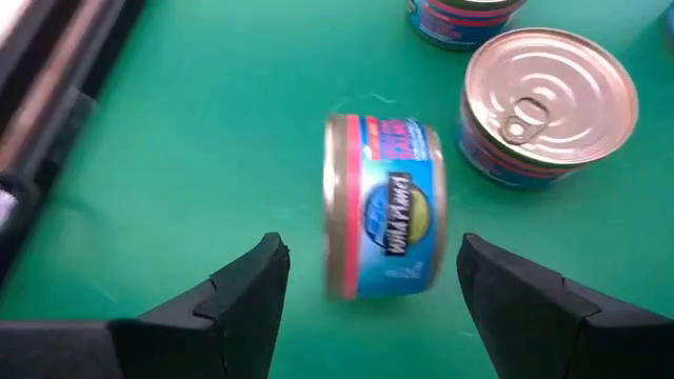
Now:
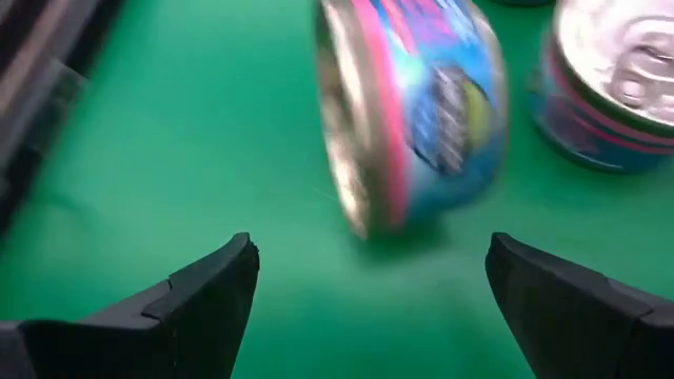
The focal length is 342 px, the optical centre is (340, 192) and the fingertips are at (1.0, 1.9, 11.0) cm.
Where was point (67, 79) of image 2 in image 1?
[82, 103]
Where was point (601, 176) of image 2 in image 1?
[509, 192]
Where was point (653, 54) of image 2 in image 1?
[533, 104]
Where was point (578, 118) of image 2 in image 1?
[485, 150]
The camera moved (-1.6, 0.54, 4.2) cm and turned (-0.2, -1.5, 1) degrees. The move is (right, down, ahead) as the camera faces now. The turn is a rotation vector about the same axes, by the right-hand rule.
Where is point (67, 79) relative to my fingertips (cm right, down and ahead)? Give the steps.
Match in image 1: (82, 103)
Lens distortion: small
With the camera's turn undone = (82, 103) rotated by (0.2, 1.5, -1) degrees = (94, 108)
Disparity in y = 108 - 79 = 29 px
Pixels from centre = 108 - 192 = -84 px
Depth = (focal length · move down - pixels from centre · move ahead) / disparity = (342 · 0.54 - (-84) · 4.2) / 29 = (184.68 - (-352.8)) / 29 = 537.48 / 29 = 18.5 cm
Right of the camera ≈ -14.9 cm
Down from the camera ≈ -6.3 cm
From the fingertips = (right, down, depth) - fingertips = (-14.9, -6.3, 18.5) - (1.0, 1.9, 11.0) = (-15.9, -8.2, 7.5) cm
Is that point where the fingertips would close? no
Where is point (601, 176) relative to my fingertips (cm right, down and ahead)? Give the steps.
Match in image 1: (509, 192)
Lens distortion: small
With the camera's turn undone = (509, 192) rotated by (0.2, 1.5, -1) degrees = (520, 188)
Disparity in x = 520 - 601 = -81 px
Pixels from centre = 520 - 340 = 180 px
Depth = (focal length · move right - pixels from centre · move ahead) / disparity = (342 · (-1.6) - 180 · 4.2) / (-81) = (-547.2 - 756) / (-81) = -1303.2 / (-81) = 16.1 cm
Right of the camera ≈ 12.5 cm
Down from the camera ≈ -0.8 cm
From the fingertips = (right, down, depth) - fingertips = (12.5, -0.8, 16.1) - (1.0, 1.9, 11.0) = (11.5, -2.7, 5.1) cm
Is that point where the fingertips would close? no
